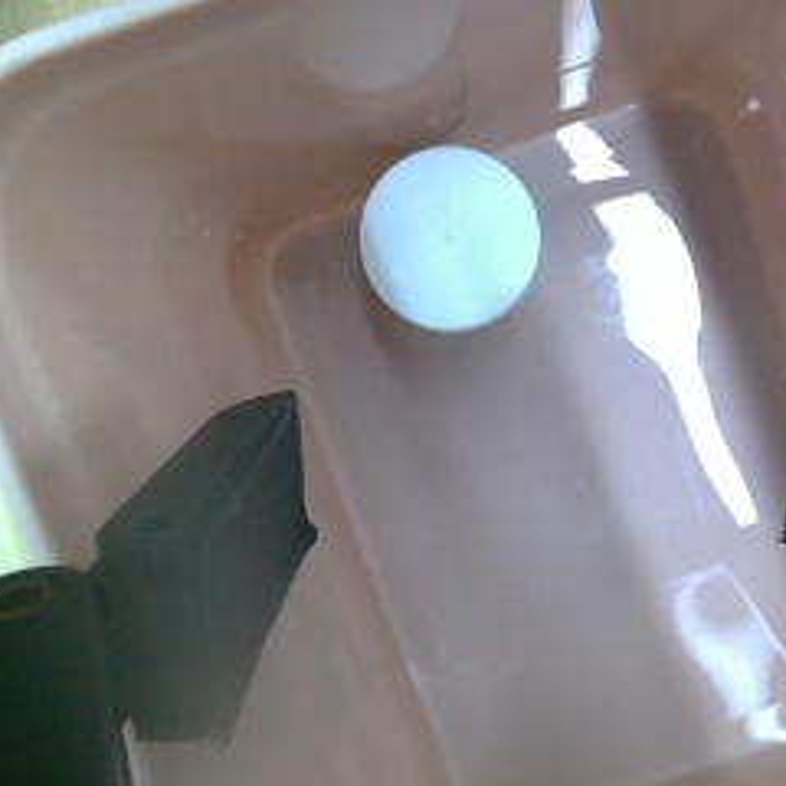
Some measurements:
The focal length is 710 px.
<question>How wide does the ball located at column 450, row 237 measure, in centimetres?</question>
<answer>approximately 3.9 cm</answer>
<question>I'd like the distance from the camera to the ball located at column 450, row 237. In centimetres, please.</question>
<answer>approximately 15.4 cm</answer>
